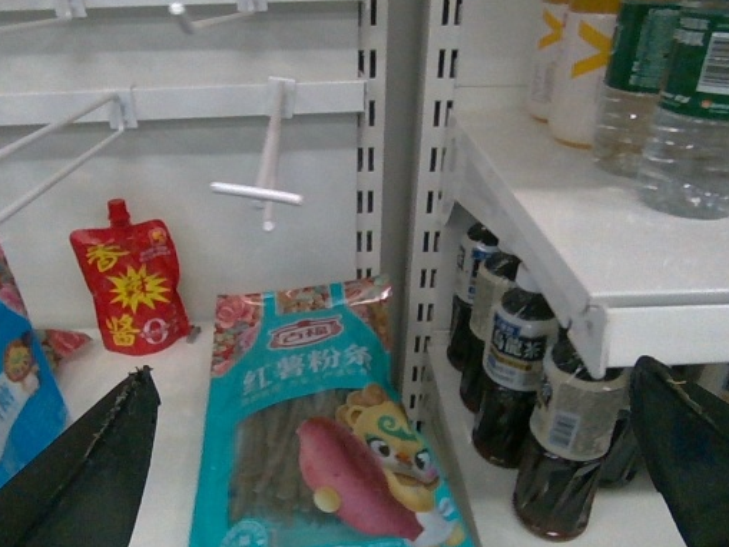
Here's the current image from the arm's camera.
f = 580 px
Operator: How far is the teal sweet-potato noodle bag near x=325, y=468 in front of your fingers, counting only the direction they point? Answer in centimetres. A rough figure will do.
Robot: 22 cm
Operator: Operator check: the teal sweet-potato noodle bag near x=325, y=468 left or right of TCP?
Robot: left
